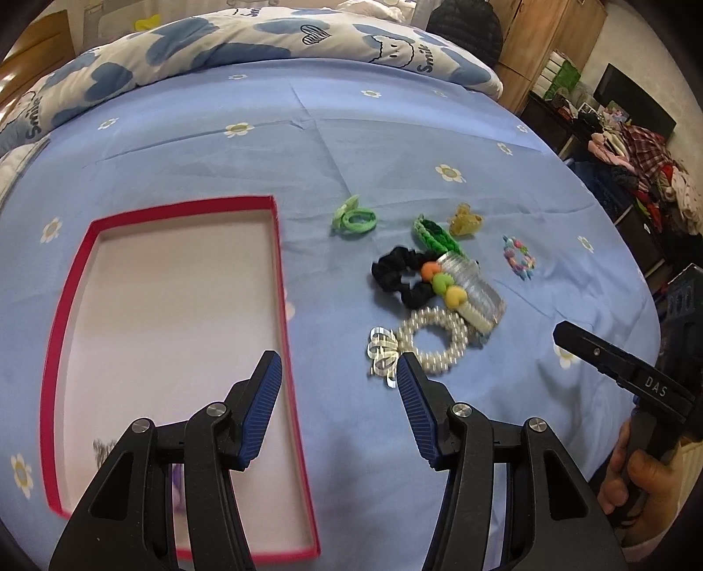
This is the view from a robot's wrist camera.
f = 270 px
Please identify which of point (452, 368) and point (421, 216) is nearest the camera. point (452, 368)
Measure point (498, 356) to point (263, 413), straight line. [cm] ~21.6 cm
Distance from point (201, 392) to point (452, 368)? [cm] ~19.3 cm
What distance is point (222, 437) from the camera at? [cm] ~6.7 cm
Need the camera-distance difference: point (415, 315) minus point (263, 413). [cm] ~12.5 cm
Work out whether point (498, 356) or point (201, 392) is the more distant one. point (498, 356)
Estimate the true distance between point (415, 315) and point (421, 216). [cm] ~12.9 cm
